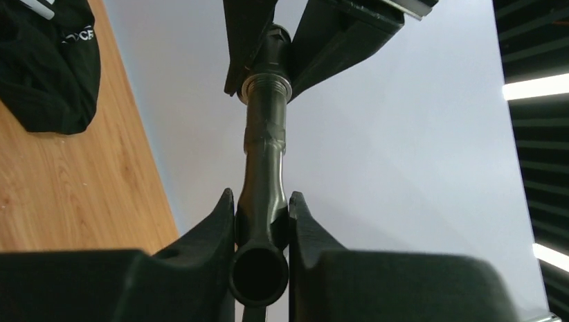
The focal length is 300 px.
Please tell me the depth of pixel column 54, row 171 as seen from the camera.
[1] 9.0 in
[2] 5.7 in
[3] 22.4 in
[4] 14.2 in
4
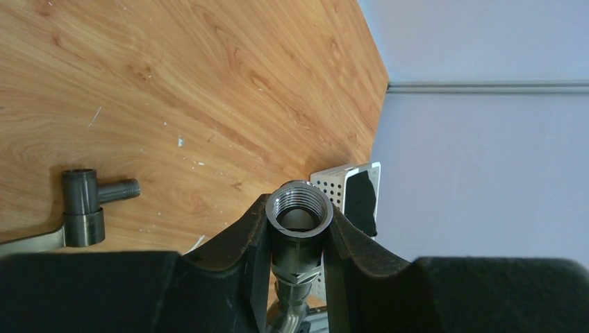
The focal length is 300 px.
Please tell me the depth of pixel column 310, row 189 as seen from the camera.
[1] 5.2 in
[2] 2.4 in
1
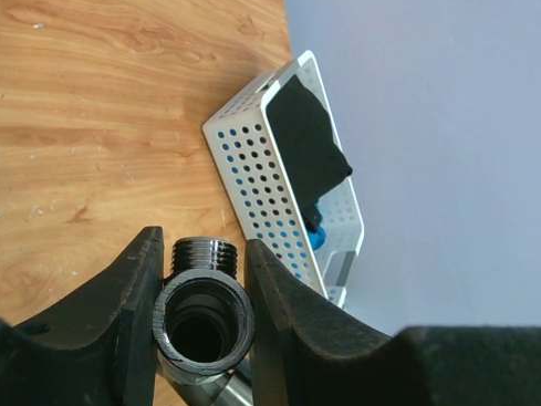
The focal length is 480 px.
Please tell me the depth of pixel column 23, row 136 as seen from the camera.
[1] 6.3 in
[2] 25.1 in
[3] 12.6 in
3
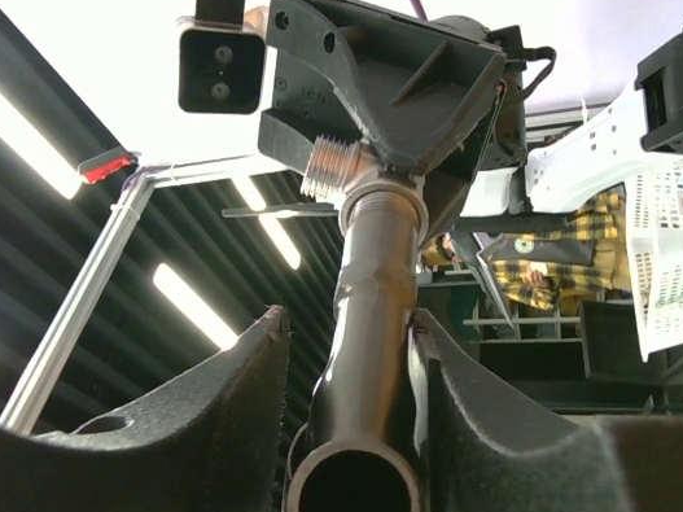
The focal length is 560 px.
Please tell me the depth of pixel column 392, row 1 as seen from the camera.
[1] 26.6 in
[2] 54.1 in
1
